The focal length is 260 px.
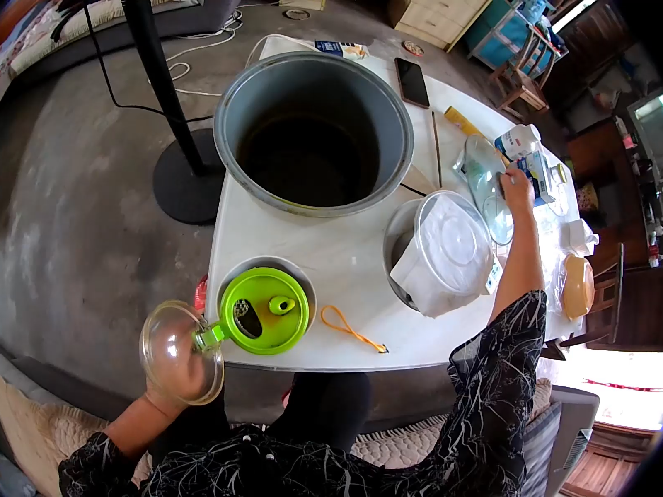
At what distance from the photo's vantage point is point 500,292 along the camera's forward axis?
0.31 m

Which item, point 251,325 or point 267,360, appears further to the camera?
point 267,360

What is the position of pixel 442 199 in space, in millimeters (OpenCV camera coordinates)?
(156, -69, 329)

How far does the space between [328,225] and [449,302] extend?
218 millimetres

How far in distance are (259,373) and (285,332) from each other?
0.64 m

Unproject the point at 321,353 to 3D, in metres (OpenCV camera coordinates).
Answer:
(-0.014, 0.163, 0.375)

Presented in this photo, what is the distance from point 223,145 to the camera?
9.42 inches

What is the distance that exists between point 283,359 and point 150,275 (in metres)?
0.64

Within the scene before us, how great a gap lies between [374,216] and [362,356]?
235mm

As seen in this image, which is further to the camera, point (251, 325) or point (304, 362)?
point (304, 362)

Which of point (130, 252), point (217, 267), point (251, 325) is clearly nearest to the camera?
point (251, 325)

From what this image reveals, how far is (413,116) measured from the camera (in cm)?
50.3

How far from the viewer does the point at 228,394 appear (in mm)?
702

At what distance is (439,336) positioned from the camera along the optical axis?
1.447 ft

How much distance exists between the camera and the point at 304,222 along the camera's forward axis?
39.6 cm

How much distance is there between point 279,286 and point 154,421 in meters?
0.28

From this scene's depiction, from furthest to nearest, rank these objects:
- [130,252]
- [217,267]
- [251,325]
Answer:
[130,252] → [217,267] → [251,325]

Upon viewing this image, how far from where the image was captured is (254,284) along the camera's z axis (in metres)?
0.21

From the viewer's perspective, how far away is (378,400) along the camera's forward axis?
2.670 ft

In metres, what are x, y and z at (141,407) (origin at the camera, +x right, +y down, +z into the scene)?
(-0.257, 0.222, 0.225)

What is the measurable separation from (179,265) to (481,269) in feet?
2.71

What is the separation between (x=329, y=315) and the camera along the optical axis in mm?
382
